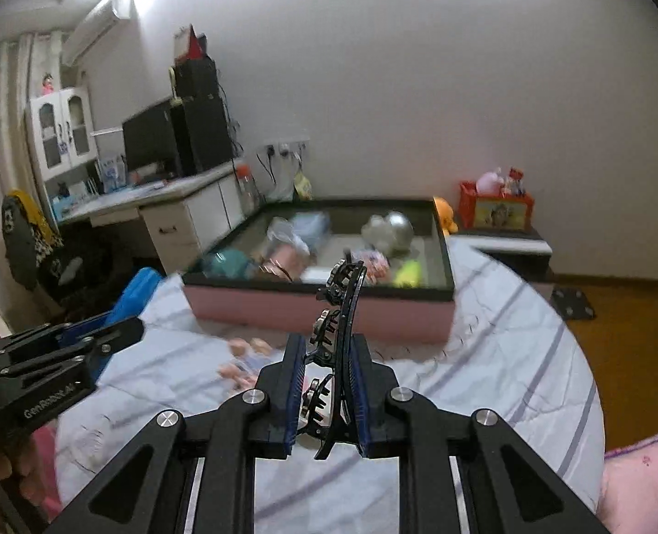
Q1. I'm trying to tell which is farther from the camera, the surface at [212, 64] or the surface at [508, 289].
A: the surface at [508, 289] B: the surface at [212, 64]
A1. B: the surface at [212, 64]

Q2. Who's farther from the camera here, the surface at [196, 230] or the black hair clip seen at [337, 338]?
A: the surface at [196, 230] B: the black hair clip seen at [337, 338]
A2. A: the surface at [196, 230]

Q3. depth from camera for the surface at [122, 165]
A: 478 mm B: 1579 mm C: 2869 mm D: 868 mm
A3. B: 1579 mm

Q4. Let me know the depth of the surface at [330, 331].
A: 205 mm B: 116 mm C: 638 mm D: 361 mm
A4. B: 116 mm

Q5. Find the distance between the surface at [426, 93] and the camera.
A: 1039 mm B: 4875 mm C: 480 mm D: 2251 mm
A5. A: 1039 mm

